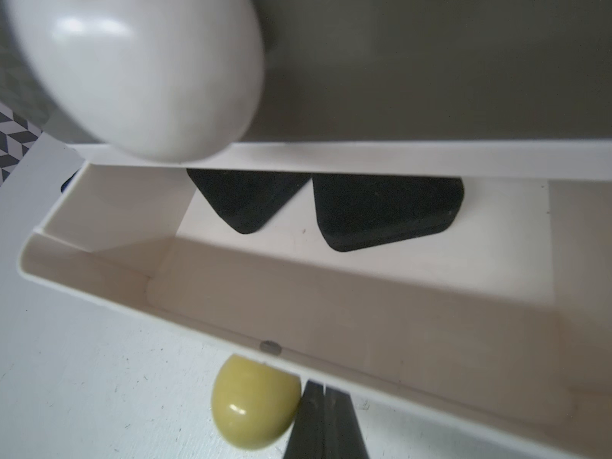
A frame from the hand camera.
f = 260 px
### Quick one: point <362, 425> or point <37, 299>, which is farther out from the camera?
It would be point <37, 299>.

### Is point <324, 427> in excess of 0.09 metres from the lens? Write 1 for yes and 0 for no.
0

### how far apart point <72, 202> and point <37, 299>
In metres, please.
0.274 metres

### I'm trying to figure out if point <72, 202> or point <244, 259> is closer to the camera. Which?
Point <72, 202> is closer.

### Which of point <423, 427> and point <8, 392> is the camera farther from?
Point <8, 392> lies farther out.

